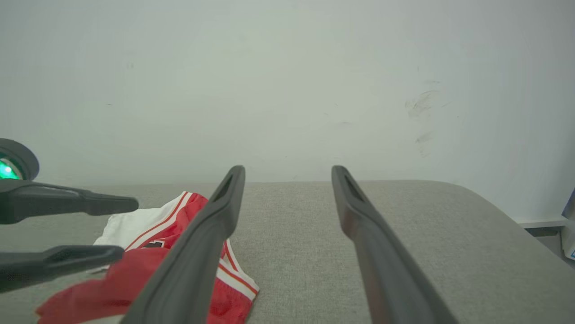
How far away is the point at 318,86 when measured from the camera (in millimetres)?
543

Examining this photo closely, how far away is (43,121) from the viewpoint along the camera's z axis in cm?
63.0

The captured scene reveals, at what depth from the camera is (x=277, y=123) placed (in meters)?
0.586

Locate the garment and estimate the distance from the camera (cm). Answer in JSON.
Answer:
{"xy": [99, 288], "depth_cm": 16.5}

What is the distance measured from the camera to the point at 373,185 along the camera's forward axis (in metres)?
0.422

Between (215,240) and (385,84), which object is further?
(385,84)

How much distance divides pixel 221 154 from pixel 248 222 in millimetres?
351

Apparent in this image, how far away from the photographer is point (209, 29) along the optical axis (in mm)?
509

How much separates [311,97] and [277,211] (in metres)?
0.326

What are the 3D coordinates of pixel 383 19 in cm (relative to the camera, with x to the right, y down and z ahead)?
(21.6, -31.2, 47.7)

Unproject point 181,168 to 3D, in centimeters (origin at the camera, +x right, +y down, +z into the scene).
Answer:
(-31.8, 2.8, 65.8)

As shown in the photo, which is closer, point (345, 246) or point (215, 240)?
point (215, 240)

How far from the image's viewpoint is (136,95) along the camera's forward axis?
58.0cm

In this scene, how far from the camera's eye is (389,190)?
1.311 feet

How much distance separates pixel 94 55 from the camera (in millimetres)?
546

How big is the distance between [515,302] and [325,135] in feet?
1.508

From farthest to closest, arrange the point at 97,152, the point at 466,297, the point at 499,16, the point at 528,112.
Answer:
the point at 97,152
the point at 528,112
the point at 499,16
the point at 466,297

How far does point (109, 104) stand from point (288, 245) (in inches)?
25.42

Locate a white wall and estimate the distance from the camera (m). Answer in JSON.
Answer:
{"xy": [288, 81], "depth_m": 0.543}
